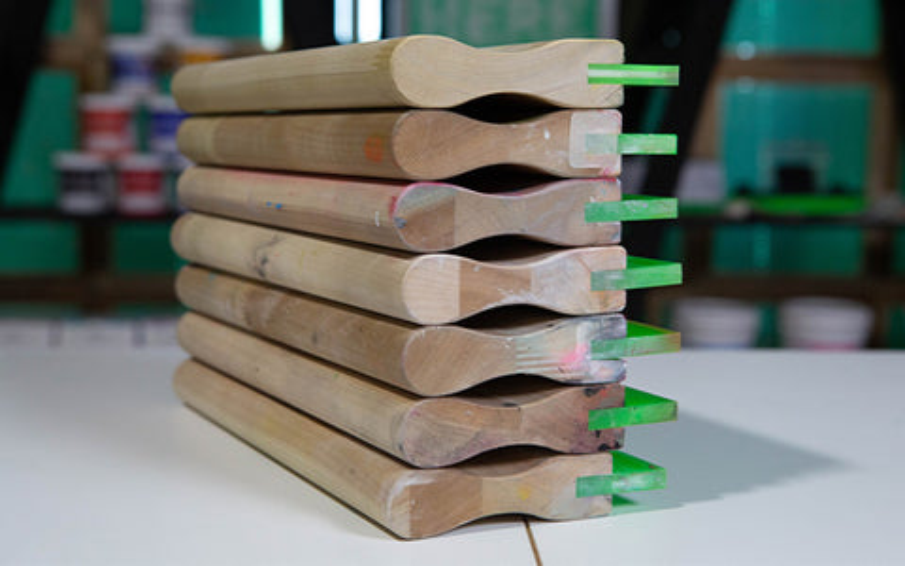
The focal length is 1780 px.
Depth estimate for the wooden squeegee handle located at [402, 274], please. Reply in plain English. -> Depth: 87.0 cm.
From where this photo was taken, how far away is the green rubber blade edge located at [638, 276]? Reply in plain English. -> About 90.6 cm from the camera.
